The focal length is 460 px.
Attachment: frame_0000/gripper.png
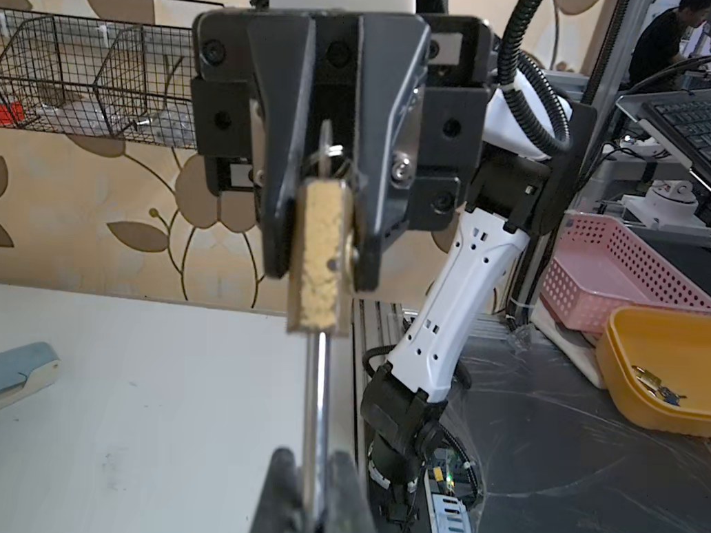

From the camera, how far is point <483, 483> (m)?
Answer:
Around 0.617 meters.
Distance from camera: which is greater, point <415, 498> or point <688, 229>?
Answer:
Point <688, 229>.
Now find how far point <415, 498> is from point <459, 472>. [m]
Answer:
Around 0.075 meters.
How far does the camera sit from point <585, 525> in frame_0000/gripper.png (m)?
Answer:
Around 0.599 meters.
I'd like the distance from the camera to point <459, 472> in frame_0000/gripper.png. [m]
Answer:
Around 0.619 meters.
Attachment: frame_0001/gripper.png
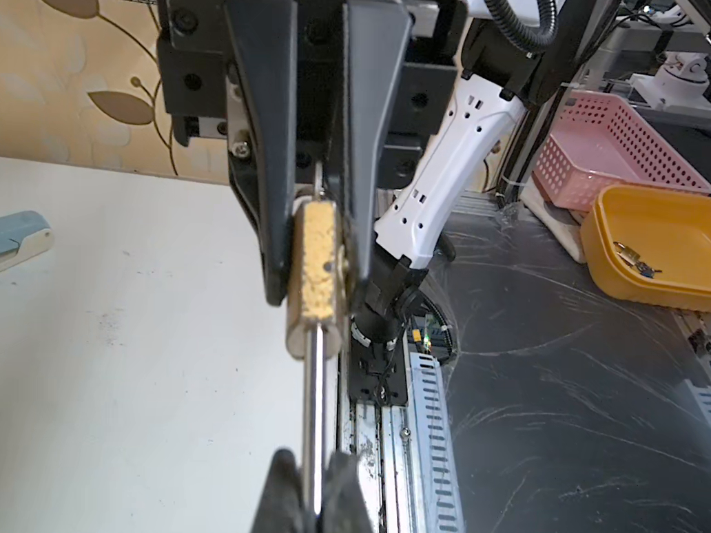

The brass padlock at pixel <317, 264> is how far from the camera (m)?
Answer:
Around 0.097 meters.
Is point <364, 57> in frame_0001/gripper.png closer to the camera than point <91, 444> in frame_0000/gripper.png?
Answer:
Yes.
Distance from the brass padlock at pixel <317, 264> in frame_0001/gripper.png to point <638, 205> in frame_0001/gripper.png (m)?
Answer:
Around 0.824 meters.
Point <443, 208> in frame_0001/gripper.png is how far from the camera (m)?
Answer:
Around 0.493 meters.
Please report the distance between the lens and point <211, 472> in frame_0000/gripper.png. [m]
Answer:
Around 0.569 meters.
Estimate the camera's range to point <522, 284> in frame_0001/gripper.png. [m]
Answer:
Around 0.730 meters.
